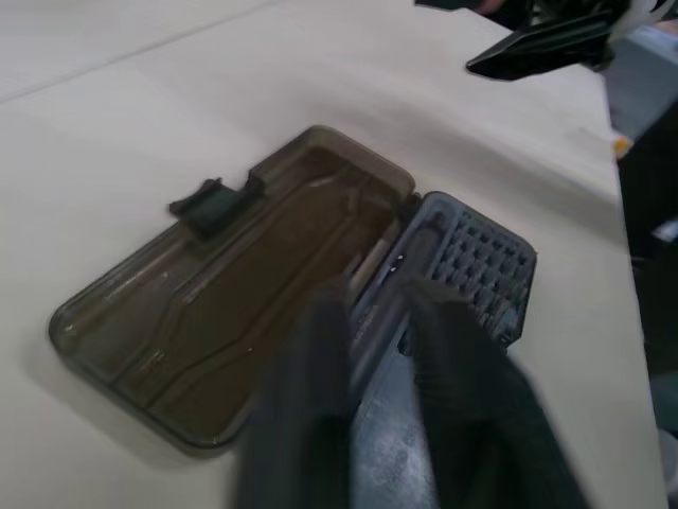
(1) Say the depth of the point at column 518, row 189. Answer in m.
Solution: 0.34 m
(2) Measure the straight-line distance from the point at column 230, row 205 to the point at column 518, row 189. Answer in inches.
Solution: 9 in
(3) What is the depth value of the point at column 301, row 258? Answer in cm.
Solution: 21 cm
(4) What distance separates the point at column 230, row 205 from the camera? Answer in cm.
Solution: 22 cm
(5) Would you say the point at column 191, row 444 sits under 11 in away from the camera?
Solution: yes
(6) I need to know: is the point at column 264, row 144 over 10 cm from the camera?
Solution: yes
